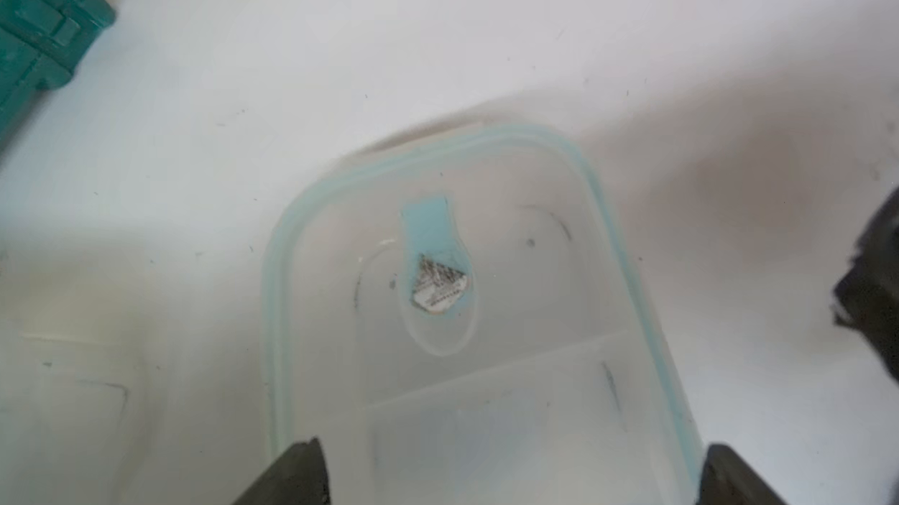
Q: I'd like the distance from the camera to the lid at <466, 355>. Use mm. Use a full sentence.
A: The z-distance from the camera to the lid at <466, 355> is 233 millimeters.
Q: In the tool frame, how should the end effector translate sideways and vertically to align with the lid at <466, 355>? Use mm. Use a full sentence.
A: The alignment correction needed for the lid at <466, 355> in the gripper frame is 22 millimeters to the left and 81 millimeters down.
